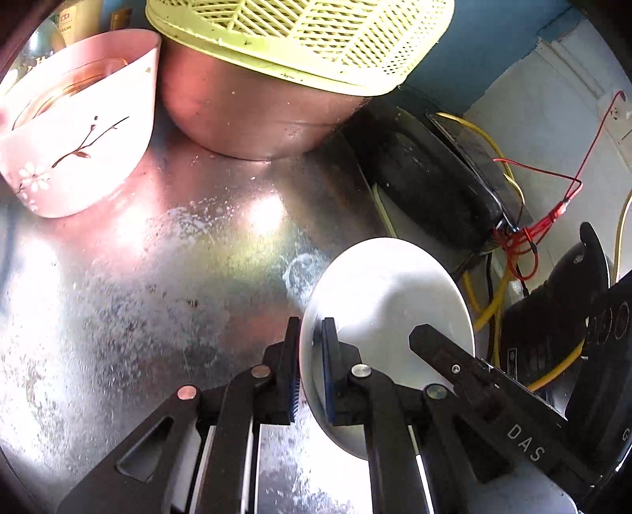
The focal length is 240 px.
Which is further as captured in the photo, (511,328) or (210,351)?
(511,328)

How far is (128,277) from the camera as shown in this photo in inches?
5.15

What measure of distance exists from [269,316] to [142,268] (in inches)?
3.90

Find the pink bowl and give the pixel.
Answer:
(75, 135)

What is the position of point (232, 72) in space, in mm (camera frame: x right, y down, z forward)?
(-50, -114, 106)

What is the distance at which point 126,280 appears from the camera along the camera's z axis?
0.424 feet

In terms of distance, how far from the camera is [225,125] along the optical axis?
153mm

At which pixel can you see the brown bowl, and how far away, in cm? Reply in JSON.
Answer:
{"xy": [245, 107], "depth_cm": 13.7}

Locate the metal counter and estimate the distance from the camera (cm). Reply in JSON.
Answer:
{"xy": [178, 269], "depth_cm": 15.0}

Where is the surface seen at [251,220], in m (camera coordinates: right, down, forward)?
(-0.051, -0.035, 0.190)

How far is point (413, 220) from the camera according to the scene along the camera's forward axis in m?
0.27

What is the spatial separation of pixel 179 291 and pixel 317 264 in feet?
0.36

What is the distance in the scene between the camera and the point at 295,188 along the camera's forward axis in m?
0.22

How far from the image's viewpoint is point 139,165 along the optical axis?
0.16 metres

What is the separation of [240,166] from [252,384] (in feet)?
0.63

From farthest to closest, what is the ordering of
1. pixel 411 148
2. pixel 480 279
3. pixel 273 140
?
pixel 480 279 > pixel 411 148 > pixel 273 140

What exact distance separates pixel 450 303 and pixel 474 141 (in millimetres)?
217

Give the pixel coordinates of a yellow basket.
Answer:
(316,40)

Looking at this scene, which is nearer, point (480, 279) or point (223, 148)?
point (223, 148)

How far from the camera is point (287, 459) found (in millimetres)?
127

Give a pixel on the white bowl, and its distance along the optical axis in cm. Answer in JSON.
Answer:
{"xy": [389, 301], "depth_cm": 15.3}

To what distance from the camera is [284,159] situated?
0.23 metres
